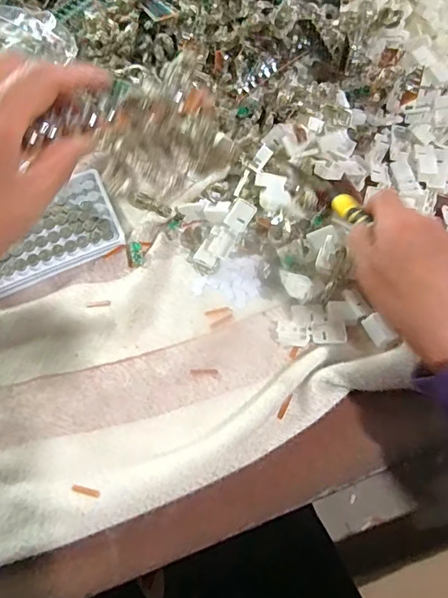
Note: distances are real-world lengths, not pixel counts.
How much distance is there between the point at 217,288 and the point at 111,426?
0.461ft

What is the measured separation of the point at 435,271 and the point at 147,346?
23.4 centimetres

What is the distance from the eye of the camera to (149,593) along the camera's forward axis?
0.52 metres

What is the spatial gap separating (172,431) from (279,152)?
27.4 centimetres

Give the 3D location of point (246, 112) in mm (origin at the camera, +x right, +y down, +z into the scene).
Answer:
(22, -183, 446)

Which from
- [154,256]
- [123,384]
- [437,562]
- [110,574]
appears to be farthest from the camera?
[437,562]

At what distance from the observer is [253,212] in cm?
42.2

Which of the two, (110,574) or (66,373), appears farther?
(66,373)

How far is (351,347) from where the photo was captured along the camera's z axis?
0.40 m

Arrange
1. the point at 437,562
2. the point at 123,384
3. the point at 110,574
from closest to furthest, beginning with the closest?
the point at 110,574 → the point at 123,384 → the point at 437,562

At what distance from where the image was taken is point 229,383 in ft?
1.29

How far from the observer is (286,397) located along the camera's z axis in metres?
0.38

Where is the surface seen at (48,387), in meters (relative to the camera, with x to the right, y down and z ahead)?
(-0.143, 0.069, 0.402)

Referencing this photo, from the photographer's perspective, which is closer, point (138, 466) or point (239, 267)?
point (138, 466)

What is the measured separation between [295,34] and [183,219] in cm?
22.2

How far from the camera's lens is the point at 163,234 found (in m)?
0.45

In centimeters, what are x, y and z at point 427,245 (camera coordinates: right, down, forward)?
(13.2, -3.6, 30.7)

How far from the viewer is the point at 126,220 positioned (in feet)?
1.50

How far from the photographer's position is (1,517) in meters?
0.36

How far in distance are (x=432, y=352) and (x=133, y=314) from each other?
0.24 meters

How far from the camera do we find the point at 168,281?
0.43 metres

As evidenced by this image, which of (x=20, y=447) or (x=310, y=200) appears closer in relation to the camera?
(x=20, y=447)

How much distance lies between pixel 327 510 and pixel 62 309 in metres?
0.80
